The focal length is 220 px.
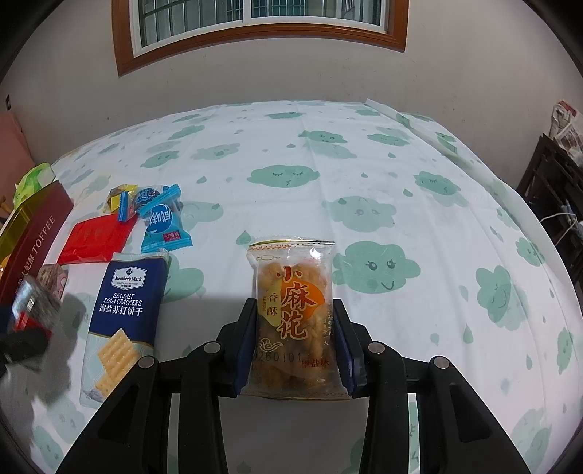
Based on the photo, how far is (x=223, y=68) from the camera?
0.799 metres

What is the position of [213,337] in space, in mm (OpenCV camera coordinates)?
(-46, 52, 117)

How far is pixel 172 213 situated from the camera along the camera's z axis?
15.4cm

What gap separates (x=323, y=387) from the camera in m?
0.091

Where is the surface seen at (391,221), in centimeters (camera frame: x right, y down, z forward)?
(8.5, -2.2, 17.9)

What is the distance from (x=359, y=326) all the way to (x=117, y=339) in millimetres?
135

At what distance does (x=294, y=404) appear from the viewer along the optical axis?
0.094 metres

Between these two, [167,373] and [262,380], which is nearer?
[167,373]

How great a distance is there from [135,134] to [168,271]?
1.467 feet

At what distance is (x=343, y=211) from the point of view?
186 millimetres

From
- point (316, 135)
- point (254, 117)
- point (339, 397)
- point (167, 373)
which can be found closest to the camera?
point (167, 373)

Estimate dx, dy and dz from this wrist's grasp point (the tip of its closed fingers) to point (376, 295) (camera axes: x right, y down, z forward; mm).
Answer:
(53, -6, 6)

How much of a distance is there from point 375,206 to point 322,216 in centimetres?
5.3

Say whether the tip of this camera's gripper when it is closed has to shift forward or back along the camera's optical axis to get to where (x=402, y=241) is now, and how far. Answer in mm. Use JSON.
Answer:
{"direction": "forward", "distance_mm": 36}

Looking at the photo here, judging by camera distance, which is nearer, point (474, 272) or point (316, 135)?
point (474, 272)

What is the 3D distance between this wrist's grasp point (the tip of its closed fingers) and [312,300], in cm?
2.5

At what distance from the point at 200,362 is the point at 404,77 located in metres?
1.301

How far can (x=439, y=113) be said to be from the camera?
2.944 feet

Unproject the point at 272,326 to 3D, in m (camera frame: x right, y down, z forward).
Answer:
(-0.010, 0.038, 0.104)

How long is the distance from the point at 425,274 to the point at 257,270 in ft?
0.391

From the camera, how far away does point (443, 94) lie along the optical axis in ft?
2.640

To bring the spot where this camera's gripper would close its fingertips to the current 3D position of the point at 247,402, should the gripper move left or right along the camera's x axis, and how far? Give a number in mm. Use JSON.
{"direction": "left", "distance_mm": 24}

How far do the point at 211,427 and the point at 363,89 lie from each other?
123.8cm

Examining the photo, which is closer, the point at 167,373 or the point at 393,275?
the point at 167,373

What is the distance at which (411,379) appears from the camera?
0.204 feet

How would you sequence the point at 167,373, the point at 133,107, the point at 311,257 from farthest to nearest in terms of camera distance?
1. the point at 133,107
2. the point at 311,257
3. the point at 167,373

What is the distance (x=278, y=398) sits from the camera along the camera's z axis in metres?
0.095
